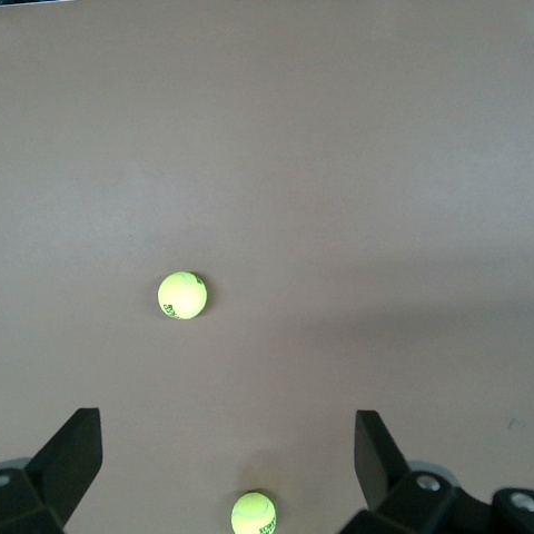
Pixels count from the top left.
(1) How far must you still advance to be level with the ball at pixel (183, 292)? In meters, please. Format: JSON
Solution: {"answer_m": 0.43}
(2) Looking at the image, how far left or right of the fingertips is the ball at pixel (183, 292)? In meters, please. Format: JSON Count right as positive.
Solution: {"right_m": -0.09}
